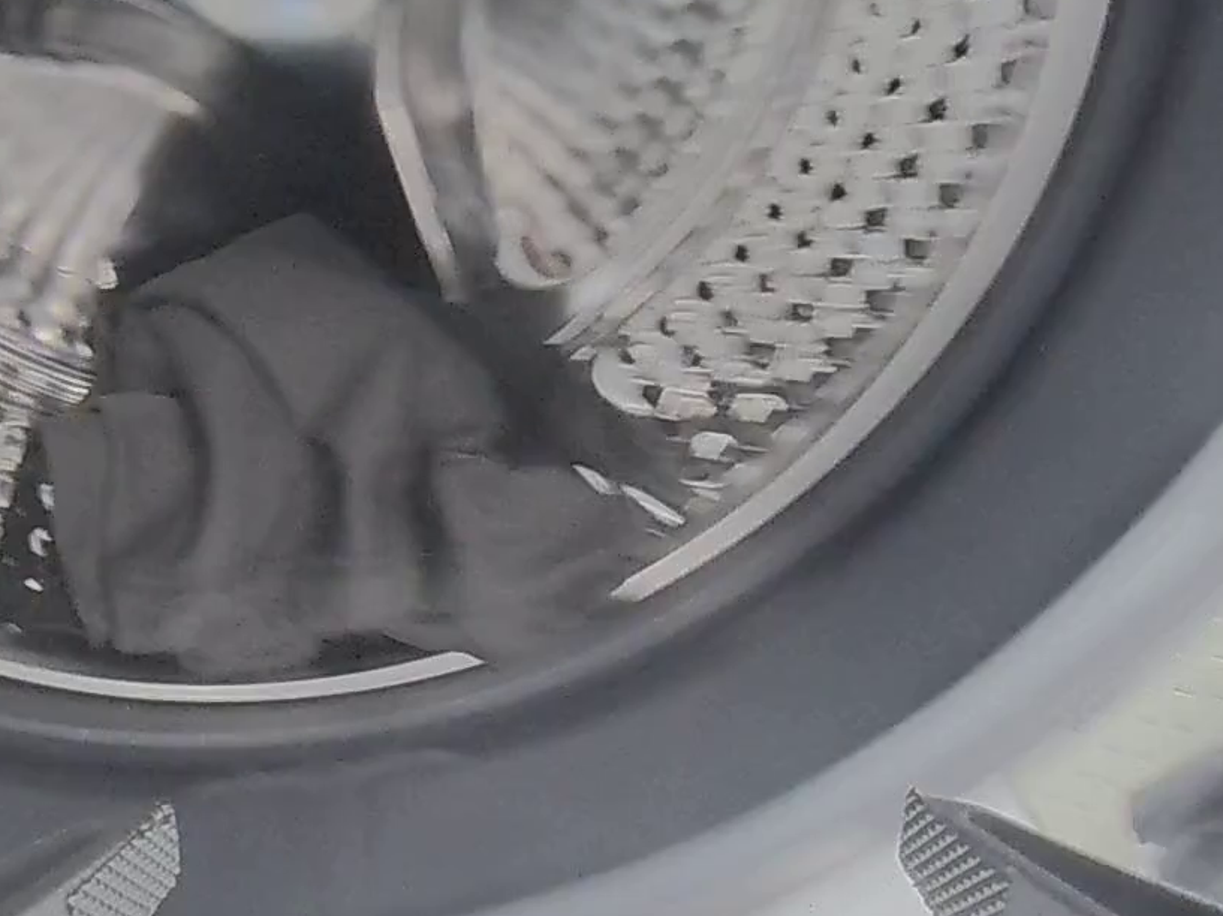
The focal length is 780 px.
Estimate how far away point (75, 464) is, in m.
0.206
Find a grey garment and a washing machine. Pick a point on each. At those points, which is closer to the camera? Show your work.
Grey garment: pixel (298, 466), depth ≈ 20.1 cm
Washing machine: pixel (527, 418), depth ≈ 22.9 cm
Compare the depths: 20.1 < 22.9
Answer: grey garment
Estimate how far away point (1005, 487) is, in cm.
15.7
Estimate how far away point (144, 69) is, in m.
0.279
